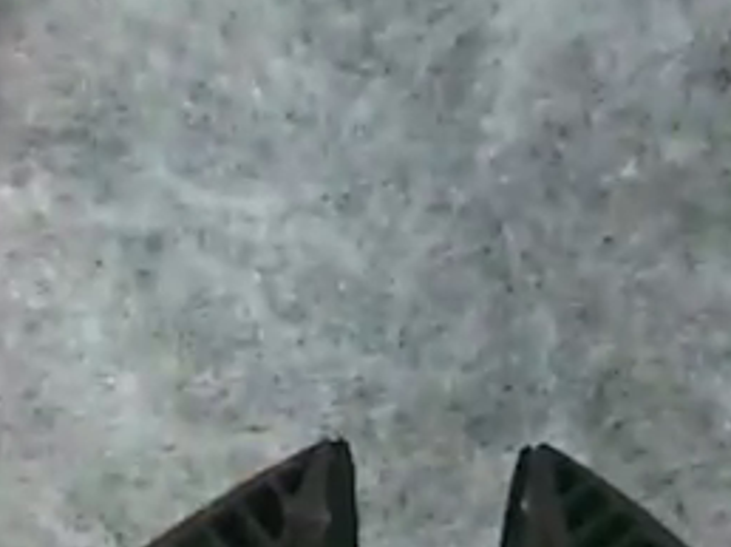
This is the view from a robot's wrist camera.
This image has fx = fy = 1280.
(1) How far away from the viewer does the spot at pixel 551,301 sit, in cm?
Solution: 14.4 cm
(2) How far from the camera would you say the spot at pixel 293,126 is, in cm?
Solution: 14.2 cm
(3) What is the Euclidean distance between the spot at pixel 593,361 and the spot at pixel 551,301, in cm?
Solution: 0.8 cm
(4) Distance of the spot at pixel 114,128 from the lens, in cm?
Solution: 14.2 cm
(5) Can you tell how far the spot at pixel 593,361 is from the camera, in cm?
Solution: 14.5 cm
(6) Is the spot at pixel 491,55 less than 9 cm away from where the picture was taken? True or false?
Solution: false
